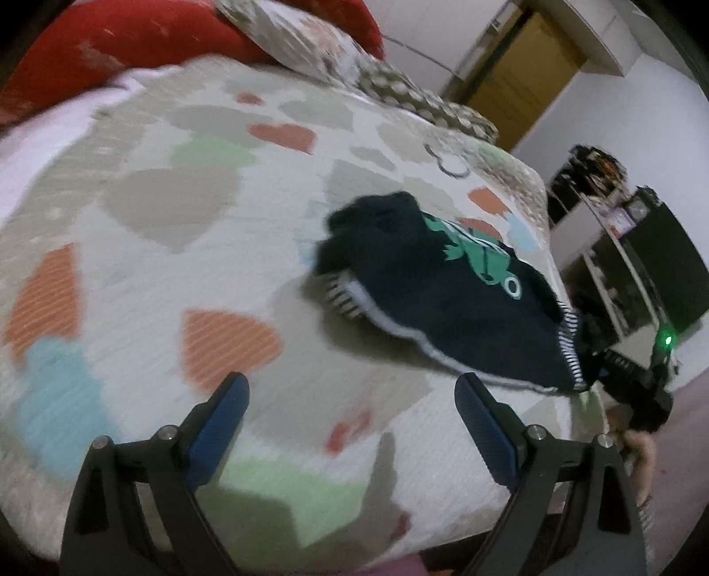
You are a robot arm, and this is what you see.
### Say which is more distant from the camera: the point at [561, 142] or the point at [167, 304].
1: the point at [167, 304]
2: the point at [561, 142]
2

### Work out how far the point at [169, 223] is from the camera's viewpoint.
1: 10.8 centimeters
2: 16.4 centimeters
2

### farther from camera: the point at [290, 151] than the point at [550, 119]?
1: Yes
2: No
2

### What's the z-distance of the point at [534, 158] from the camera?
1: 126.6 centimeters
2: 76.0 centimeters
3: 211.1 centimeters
3

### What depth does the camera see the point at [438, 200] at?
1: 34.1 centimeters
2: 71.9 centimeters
1

